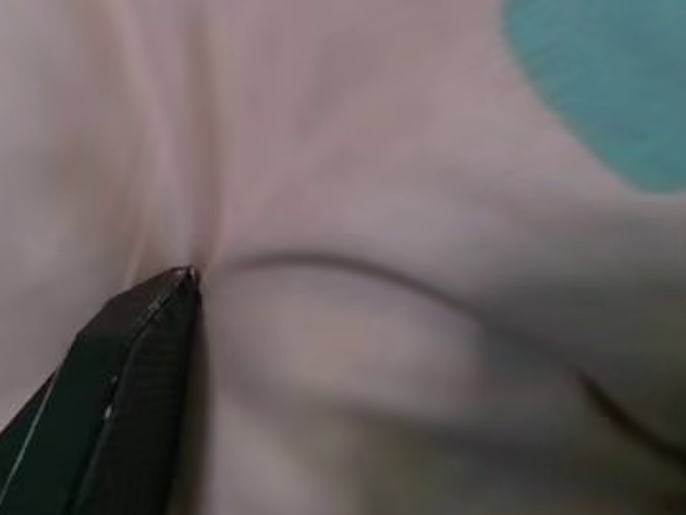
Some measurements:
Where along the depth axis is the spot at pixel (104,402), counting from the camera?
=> about 3.1 inches
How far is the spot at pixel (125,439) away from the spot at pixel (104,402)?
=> about 0.2 inches
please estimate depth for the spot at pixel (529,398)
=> about 3.3 inches
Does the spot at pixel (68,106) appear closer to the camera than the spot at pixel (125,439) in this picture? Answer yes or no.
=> no
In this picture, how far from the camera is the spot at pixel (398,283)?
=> about 3.4 inches
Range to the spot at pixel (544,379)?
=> about 3.3 inches
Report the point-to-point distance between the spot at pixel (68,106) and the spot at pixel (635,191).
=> about 3.0 inches
